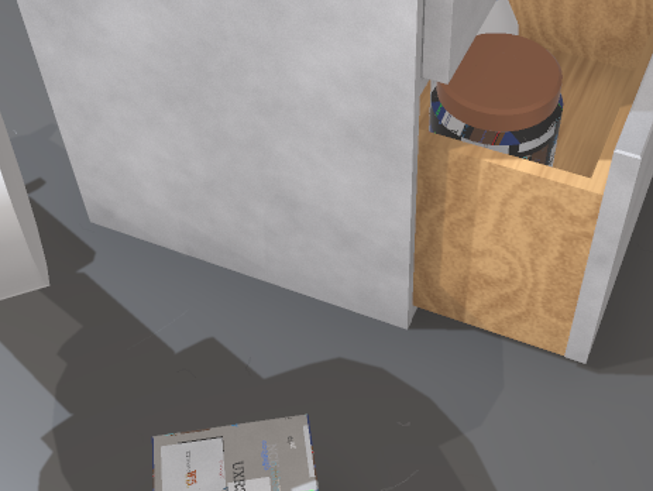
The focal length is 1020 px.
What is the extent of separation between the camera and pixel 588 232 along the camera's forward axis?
47.2 cm

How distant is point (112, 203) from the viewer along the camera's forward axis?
610 mm

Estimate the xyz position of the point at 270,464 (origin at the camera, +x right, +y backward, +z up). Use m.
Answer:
(-0.024, -0.438, -0.094)

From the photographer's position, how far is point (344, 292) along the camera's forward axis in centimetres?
57.3

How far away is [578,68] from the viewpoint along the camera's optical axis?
0.70 metres

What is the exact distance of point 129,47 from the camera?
1.646 feet

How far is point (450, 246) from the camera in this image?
523mm

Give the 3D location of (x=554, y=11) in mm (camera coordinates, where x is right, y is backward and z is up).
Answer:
(155, -688, 158)

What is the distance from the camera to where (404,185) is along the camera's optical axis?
0.49 metres

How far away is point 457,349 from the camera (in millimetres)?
562

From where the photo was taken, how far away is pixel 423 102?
2.234ft

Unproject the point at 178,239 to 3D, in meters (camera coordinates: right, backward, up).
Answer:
(-0.087, -0.607, 0.004)
